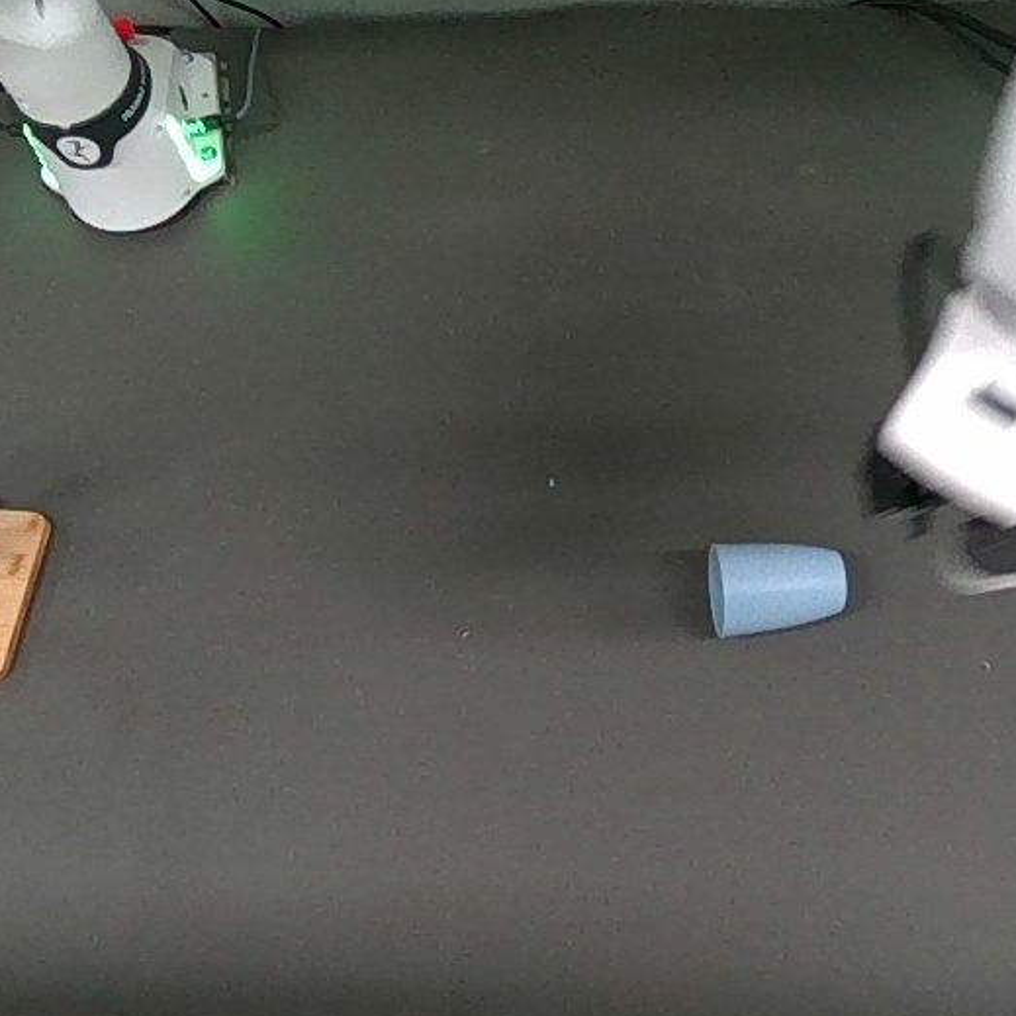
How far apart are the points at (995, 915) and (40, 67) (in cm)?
104.7
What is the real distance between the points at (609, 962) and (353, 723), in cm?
29.4
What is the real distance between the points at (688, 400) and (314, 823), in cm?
49.9
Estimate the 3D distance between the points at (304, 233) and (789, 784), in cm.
71.2
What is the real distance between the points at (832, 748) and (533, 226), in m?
0.580
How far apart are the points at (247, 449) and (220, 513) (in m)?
0.066
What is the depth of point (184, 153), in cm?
122.8
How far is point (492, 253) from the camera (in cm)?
123.6
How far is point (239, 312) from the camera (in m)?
1.228
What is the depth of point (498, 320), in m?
1.212
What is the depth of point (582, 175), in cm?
125.6
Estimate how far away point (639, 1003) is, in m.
0.997
